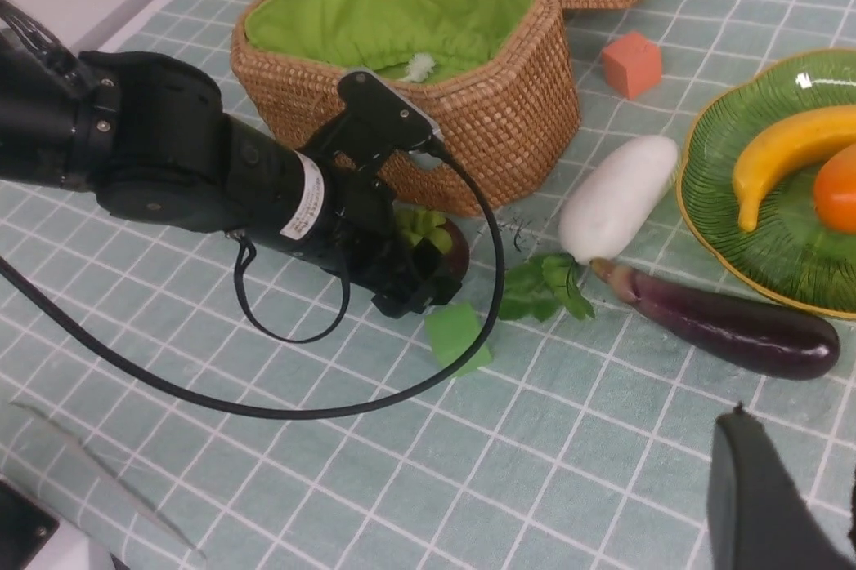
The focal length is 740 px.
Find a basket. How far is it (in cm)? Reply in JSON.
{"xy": [501, 107], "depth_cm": 53.0}
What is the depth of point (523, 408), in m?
0.498
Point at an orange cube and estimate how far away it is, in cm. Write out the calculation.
Position in the image: (632, 60)
Edge pixels: (606, 81), (659, 48)
Size in pixels = sqrt((659 - 606)^2 + (81 - 48)^2) = 62 px
Real size: about 5.4 cm
Depth = focal length * real size / size in pixels = 740 * 5.4 / 62 = 64.5 cm
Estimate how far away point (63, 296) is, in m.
0.665
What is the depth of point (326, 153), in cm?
44.2
